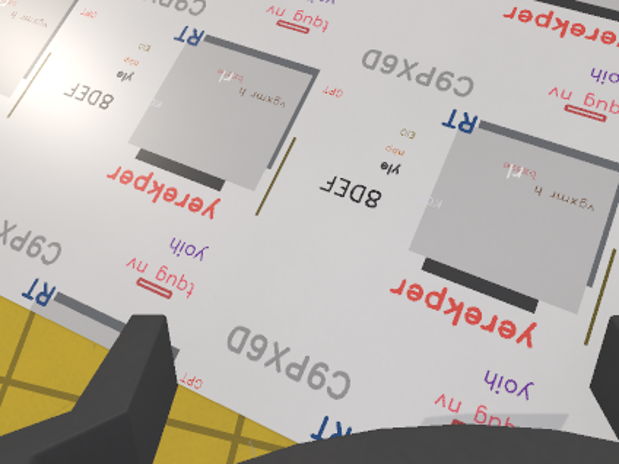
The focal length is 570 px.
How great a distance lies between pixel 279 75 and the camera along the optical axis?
0.468ft

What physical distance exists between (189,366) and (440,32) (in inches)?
3.90

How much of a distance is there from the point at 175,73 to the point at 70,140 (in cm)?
3.2

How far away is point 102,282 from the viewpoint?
132 mm

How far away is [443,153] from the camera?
129mm

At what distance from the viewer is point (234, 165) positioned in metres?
0.137

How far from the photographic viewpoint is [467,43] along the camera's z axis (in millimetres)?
137

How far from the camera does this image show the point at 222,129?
14.0 cm

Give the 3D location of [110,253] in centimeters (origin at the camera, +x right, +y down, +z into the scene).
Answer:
(-4.7, 0.5, 13.5)

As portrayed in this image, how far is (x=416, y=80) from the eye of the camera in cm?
13.6

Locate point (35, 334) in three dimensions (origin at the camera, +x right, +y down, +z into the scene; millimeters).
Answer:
(-62, 23, 131)

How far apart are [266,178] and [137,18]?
0.063 m

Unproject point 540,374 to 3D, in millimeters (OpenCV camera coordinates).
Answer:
(46, 28, 112)

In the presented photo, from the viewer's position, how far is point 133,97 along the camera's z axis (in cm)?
14.7

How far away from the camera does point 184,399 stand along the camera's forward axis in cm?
12.2
